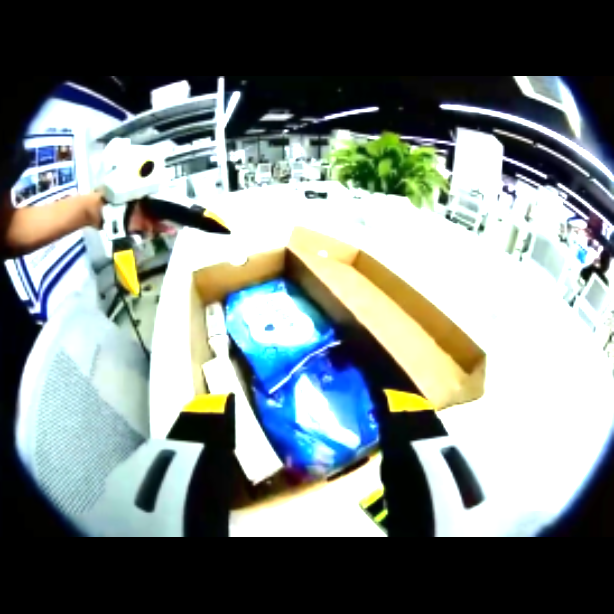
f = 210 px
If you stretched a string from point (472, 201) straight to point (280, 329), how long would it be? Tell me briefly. Straight-line distance, point (472, 201) to point (280, 329): 3.271 m.
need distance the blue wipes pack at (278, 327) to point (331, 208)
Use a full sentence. The real-world distance between the blue wipes pack at (278, 327) and point (331, 208) is approximately 0.750 m.
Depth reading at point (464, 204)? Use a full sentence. The estimated depth of point (464, 204) from the camera is 2.118 m.
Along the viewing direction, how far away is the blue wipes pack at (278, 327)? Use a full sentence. The blue wipes pack at (278, 327) appears at a camera distance of 0.251 m.
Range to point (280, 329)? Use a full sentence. In camera coordinates, point (280, 329) has a depth of 0.247 m.
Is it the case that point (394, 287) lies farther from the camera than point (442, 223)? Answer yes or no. no
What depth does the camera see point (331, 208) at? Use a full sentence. Looking through the camera, point (331, 208) is about 0.836 m away.
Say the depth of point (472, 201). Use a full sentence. The camera depth at point (472, 201) is 1.975 m.
